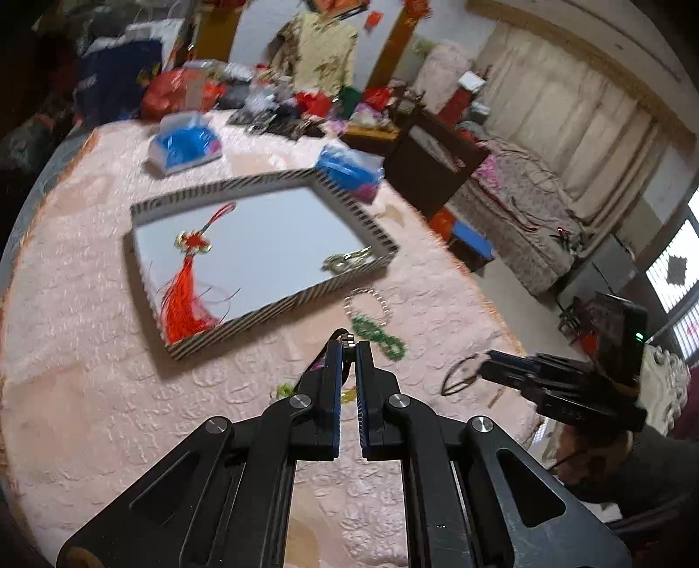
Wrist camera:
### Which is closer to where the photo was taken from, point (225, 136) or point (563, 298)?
point (225, 136)

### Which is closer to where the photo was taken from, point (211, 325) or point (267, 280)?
point (211, 325)

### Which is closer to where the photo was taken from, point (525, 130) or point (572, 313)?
point (572, 313)

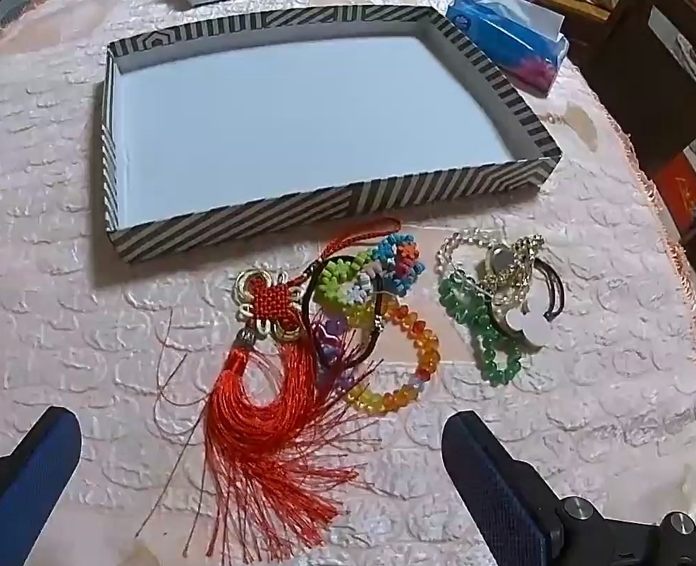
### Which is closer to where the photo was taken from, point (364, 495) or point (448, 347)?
point (364, 495)

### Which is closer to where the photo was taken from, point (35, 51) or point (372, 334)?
point (372, 334)

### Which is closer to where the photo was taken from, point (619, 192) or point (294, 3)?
point (619, 192)

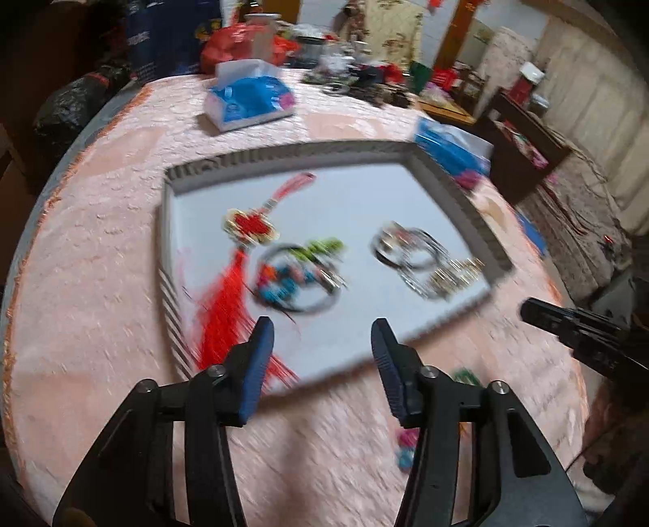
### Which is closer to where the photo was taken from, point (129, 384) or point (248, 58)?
point (129, 384)

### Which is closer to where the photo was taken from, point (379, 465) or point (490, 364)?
point (379, 465)

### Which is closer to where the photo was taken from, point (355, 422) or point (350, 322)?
point (355, 422)

